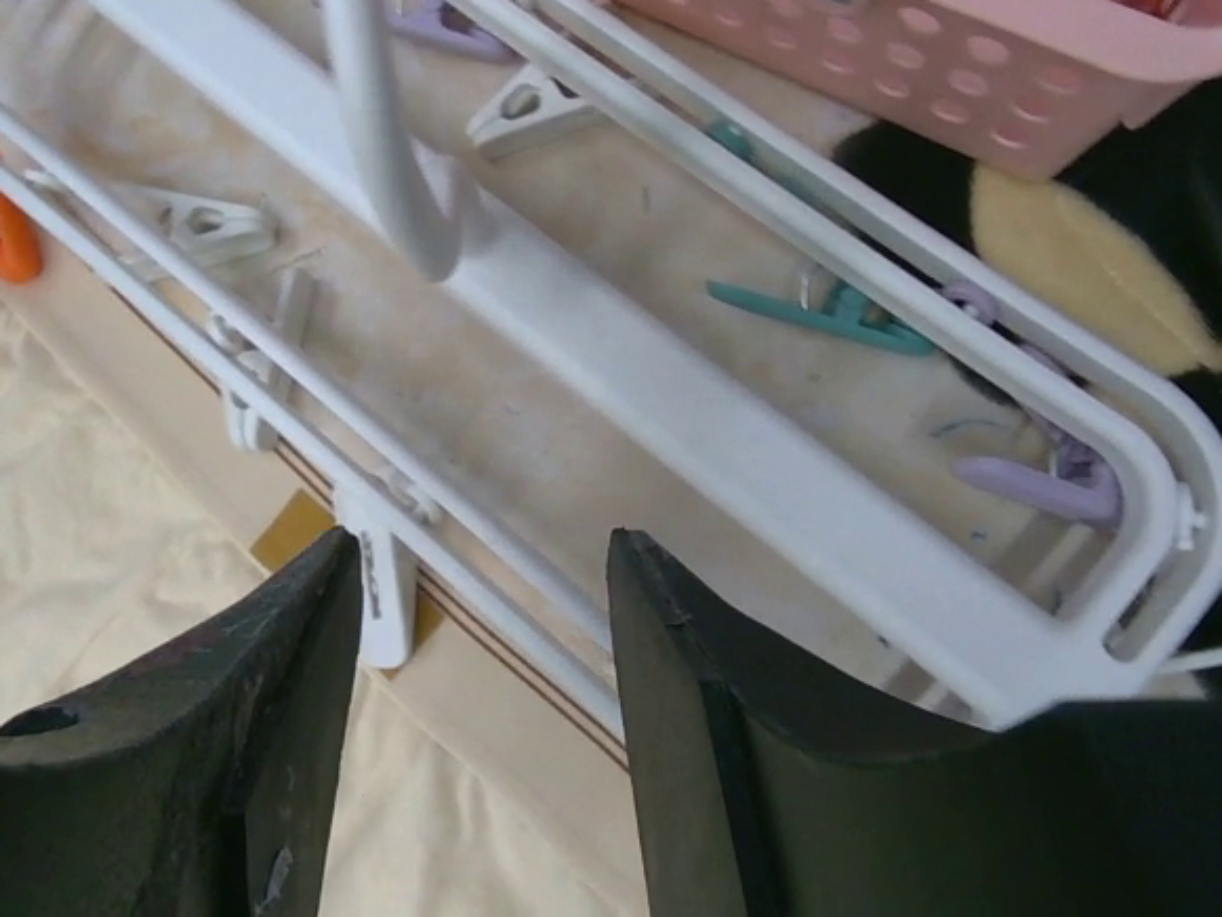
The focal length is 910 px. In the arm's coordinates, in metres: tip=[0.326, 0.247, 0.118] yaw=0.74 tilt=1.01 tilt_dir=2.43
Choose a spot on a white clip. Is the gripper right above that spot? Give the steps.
White clip: at (535, 112)
Spot straight below the gripper: (567, 543)
Gap right in the image ≈ -0.008 m
Gap up in the image ≈ 0.122 m
Image right, in the arm's axes = (cos(yaw), sin(yaw)) = (cos(0.74), sin(0.74)) = (0.738, 0.674)
Image up, in the arm's axes = (-sin(yaw), cos(yaw)) = (-0.674, 0.738)
Move = gap right × image right + gap up × image up = -0.008 × (0.738, 0.674) + 0.122 × (-0.674, 0.738) = (-0.088, 0.085) m
Target = tip + move = (0.326, 0.247) + (-0.088, 0.085) = (0.238, 0.332) m
Length of the move = √((-0.088)² + 0.085²) = 0.122 m
Lined up (within 0.02 m)? 0.122 ≥ 0.02, so no
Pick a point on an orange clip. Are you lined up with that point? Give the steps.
Orange clip: at (3, 242)
Spot straight below the gripper: (567, 543)
Gap right in the image ≈ -0.169 m
Gap up in the image ≈ 0.089 m
Image right, in the arm's axes = (cos(yaw), sin(yaw)) = (cos(0.74), sin(0.74)) = (0.738, 0.674)
Image up, in the arm's axes = (-sin(yaw), cos(yaw)) = (-0.674, 0.738)
Move = gap right × image right + gap up × image up = -0.169 × (0.738, 0.674) + 0.089 × (-0.674, 0.738) = (-0.185, -0.048) m
Target = tip + move = (0.326, 0.247) + (-0.185, -0.048) = (0.141, 0.199) m
Length of the move = √((-0.185)² + (-0.048)²) = 0.191 m
Lined up (within 0.02 m)? 0.191 ≥ 0.02, so no
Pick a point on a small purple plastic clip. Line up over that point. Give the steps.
Small purple plastic clip: at (430, 24)
Spot straight below the gripper: (567, 543)
Gap right in the image ≈ -0.037 m
Gap up in the image ≈ 0.148 m
Image right, in the arm's axes = (cos(yaw), sin(yaw)) = (cos(0.74), sin(0.74)) = (0.738, 0.674)
Image up, in the arm's axes = (-sin(yaw), cos(yaw)) = (-0.674, 0.738)
Move = gap right × image right + gap up × image up = -0.037 × (0.738, 0.674) + 0.148 × (-0.674, 0.738) = (-0.127, 0.084) m
Target = tip + move = (0.326, 0.247) + (-0.127, 0.084) = (0.199, 0.331) m
Length of the move = √((-0.127)² + 0.084²) = 0.152 m
Lined up to begin with (within 0.02 m)? 0.152 ≥ 0.02, so no
